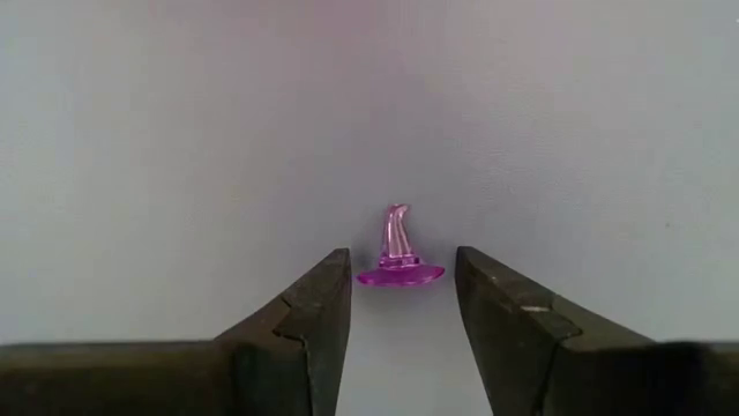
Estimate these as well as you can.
[request] Q: in the gripper's frame, how should the end effector translate to align with the purple witch hat seen at (401, 257)? Use a full sentence.
[reply] To point right at the purple witch hat seen at (401, 257), I need to shift 1 mm left and 4 mm up.
